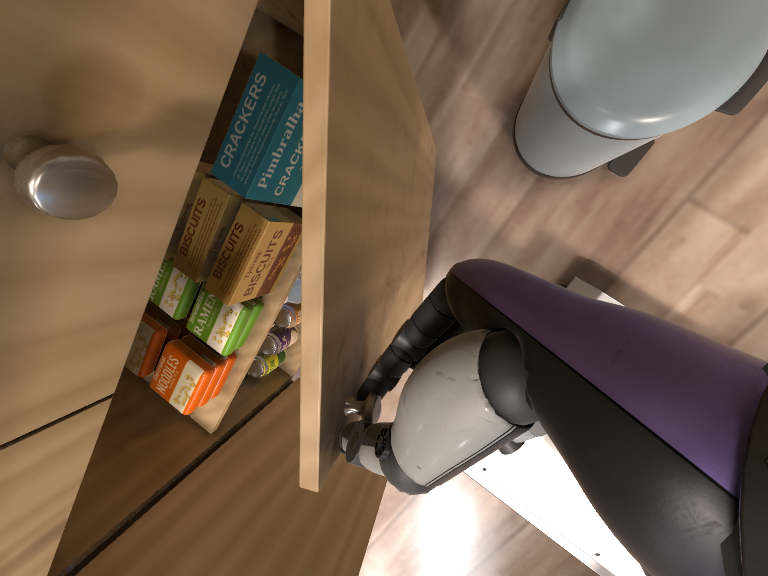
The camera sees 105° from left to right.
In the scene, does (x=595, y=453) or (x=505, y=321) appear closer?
(x=595, y=453)

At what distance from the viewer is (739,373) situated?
7.0 cm

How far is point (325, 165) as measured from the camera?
0.588ft

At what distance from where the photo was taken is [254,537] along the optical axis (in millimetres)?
557

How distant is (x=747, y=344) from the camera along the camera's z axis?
0.720 m

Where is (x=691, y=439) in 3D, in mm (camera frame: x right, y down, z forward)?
(67, 33, 65)

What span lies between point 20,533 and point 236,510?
384 mm

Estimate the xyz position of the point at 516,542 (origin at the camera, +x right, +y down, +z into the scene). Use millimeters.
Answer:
(431, 827, 967)

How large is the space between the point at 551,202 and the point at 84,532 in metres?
1.105

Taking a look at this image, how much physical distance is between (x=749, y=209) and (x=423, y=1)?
920 mm

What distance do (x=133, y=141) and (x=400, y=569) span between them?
4.867 feet

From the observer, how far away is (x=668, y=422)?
68 mm

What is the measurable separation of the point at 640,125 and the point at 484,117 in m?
0.439

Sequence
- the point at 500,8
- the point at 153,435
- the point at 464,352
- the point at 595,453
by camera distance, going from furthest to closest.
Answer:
the point at 500,8, the point at 153,435, the point at 464,352, the point at 595,453

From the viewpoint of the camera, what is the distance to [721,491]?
6.1 centimetres

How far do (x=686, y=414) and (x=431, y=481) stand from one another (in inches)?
4.47

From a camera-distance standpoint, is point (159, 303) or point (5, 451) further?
point (159, 303)

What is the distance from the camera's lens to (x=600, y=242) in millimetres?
759

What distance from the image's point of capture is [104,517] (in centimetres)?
46.6

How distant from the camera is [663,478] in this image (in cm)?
6.6

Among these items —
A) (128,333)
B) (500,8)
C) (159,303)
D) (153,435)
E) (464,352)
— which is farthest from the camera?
(500,8)

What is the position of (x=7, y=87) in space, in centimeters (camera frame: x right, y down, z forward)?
(-13.7, -7.3, 10.8)
